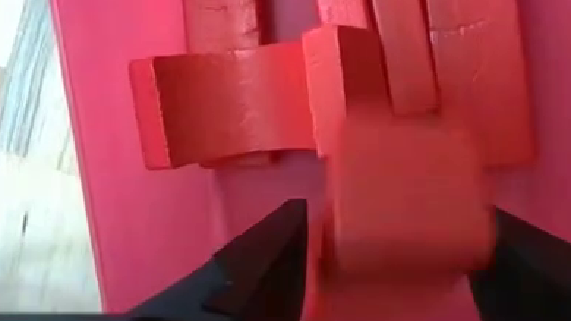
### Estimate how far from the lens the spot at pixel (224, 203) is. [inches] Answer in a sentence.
The spot at pixel (224, 203) lies at roughly 7.0 inches from the camera.

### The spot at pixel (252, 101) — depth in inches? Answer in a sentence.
As far as I can tell, the spot at pixel (252, 101) is 5.0 inches from the camera.

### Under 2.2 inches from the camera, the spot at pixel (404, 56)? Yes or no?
No.

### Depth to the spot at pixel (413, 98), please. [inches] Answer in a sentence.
The range from the camera to the spot at pixel (413, 98) is 5.2 inches.

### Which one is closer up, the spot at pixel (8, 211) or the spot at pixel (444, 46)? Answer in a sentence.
In the depth comparison of the spot at pixel (8, 211) and the spot at pixel (444, 46), the closer one is the spot at pixel (444, 46).

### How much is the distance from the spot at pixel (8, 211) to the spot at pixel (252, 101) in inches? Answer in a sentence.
The distance from the spot at pixel (8, 211) to the spot at pixel (252, 101) is 4.7 inches.

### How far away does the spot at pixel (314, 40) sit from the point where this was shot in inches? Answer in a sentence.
In camera coordinates, the spot at pixel (314, 40) has a depth of 4.0 inches.

